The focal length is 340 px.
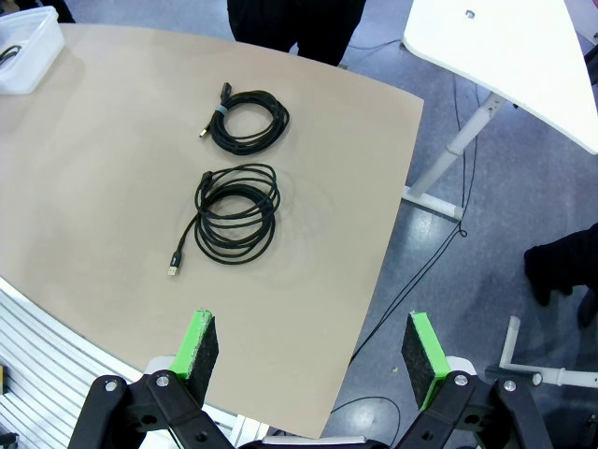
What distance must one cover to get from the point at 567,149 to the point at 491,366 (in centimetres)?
146.4

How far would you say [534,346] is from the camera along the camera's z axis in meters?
1.318

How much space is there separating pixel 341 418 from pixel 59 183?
1287 mm

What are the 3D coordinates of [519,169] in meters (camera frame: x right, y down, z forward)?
(1.213, -0.350, 1.564)

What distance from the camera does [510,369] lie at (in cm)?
120.0

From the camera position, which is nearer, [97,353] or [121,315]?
[121,315]

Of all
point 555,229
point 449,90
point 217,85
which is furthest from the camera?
point 449,90

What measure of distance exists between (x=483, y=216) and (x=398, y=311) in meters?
0.642

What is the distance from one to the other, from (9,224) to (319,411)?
0.643m

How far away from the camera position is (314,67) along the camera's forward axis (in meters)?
0.576

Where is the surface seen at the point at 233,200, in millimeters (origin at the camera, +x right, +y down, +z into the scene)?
(-101, -49, 503)

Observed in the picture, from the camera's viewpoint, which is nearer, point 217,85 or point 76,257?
point 76,257

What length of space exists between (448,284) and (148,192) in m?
1.305

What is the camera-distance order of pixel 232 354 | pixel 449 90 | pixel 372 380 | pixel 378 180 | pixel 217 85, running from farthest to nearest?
pixel 449 90 → pixel 372 380 → pixel 217 85 → pixel 378 180 → pixel 232 354

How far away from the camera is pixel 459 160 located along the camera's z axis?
1560 mm

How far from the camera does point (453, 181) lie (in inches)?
60.17

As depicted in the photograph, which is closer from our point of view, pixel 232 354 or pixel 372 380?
pixel 232 354

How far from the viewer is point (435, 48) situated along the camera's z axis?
626 mm

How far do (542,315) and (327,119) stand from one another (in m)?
1.553

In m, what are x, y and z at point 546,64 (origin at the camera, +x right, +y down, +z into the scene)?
(0.665, -0.457, 0.652)

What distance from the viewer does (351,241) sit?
49.2cm

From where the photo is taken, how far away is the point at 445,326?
1.346 meters

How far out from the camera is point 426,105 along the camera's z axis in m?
1.645
